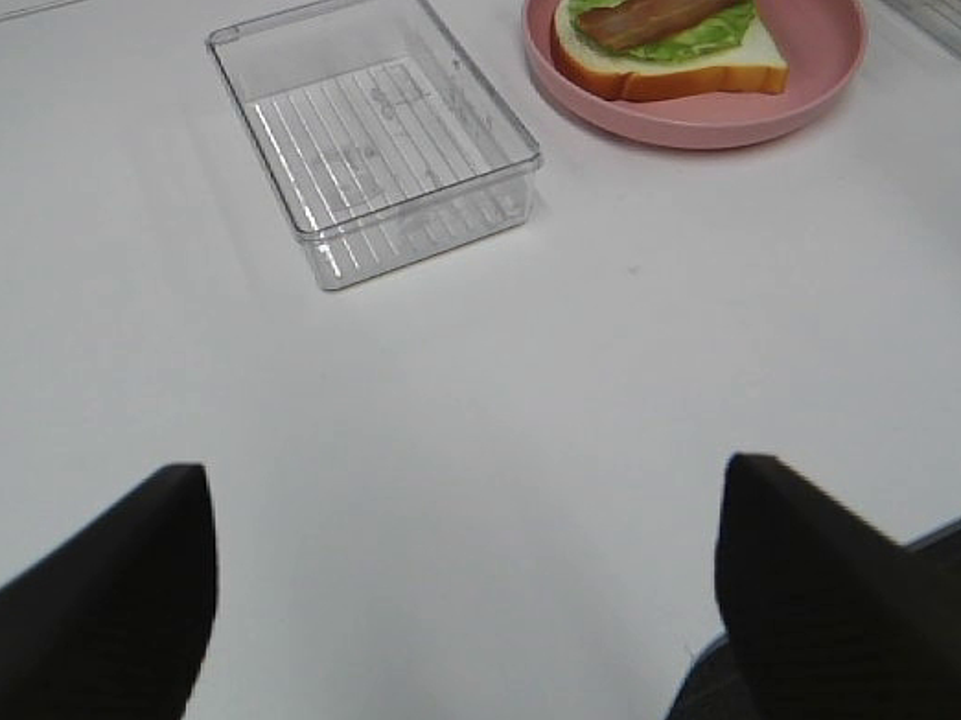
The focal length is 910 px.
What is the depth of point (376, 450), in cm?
41.0
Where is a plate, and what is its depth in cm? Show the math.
Pixel: (810, 11)
Opposite edges: (525, 38), (866, 38)
Span in pixels = 866 − 525 = 341 px
True span ≈ 20.4 cm
Distance = focal length × true span ÷ span in pixels = 910 × 20.4 ÷ 341 = 54.4 cm
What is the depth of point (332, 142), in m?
0.55
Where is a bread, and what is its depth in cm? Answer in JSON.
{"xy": [750, 67], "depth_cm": 54.5}
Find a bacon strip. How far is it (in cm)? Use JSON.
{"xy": [669, 10], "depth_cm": 56.8}
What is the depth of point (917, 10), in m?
0.60
